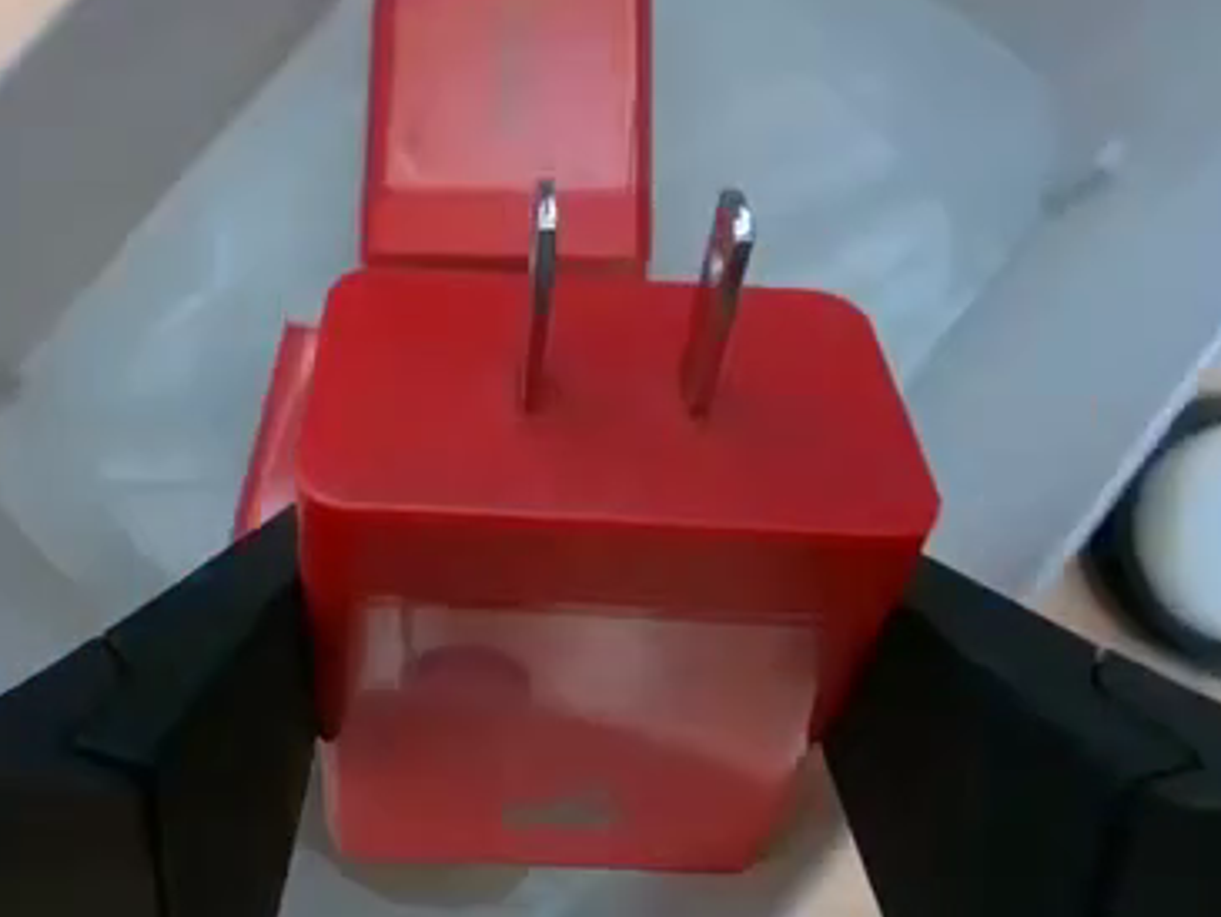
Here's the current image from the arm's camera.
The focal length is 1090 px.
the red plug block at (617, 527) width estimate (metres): 0.04
